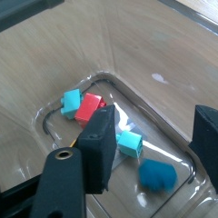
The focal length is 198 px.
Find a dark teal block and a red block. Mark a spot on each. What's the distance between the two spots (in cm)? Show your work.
Dark teal block: pixel (157, 174), depth ~ 19.7 cm
Red block: pixel (88, 108), depth ~ 20.7 cm
Difference in the image plane ~ 9.7 cm
Depth difference = 20.7 - 19.7 = 1.0 cm
Total distance = sqrt(difference in the image plane**2 + depth difference**2) = sqrt(9.7**2 + 1.0**2) = 9.8 cm
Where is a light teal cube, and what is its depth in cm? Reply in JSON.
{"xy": [130, 144], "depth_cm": 18.2}
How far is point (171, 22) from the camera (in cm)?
32.4
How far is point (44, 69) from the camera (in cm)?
28.6
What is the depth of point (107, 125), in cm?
8.2
